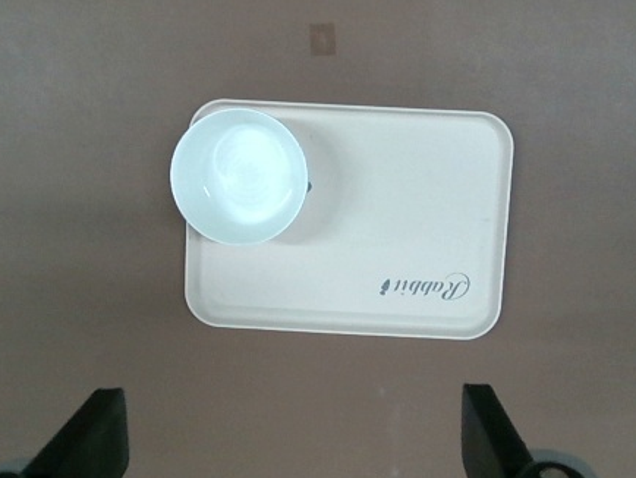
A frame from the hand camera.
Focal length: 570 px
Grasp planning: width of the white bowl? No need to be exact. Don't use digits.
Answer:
twelve centimetres
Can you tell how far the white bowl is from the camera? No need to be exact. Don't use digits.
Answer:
fifty-three centimetres
